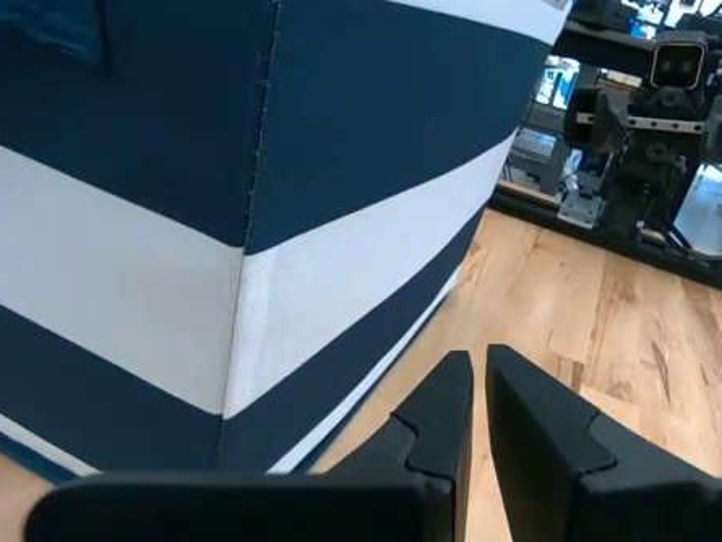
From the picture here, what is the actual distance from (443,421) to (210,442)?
0.156m

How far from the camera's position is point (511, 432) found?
0.080 meters

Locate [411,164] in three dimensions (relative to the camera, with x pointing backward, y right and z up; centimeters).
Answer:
(-22.1, 2.2, 4.4)

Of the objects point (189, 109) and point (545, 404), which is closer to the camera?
point (545, 404)

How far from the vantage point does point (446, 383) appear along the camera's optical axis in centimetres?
8.5

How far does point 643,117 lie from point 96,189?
0.513m

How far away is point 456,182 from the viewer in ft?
0.958

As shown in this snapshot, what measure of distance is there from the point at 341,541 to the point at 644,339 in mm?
481

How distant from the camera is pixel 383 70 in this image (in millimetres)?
167

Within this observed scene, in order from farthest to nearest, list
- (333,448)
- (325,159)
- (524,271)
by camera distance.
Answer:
(524,271)
(333,448)
(325,159)

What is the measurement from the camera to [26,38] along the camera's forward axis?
0.151 m

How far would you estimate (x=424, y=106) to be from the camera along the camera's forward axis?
0.204 m

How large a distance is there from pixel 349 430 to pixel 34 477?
145mm

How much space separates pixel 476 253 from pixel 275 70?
42.8cm

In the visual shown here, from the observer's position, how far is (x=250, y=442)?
0.217 metres

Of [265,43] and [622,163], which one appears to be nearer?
[265,43]

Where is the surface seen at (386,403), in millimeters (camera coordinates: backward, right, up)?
(-317, 16, -80)

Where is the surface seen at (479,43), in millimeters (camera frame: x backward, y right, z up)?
(-221, 51, 97)

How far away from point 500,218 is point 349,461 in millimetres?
608

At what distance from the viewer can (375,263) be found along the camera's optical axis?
0.240 meters

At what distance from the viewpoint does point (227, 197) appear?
5.84 inches

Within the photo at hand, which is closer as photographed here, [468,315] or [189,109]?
[189,109]

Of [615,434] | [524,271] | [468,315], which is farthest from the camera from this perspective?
[524,271]
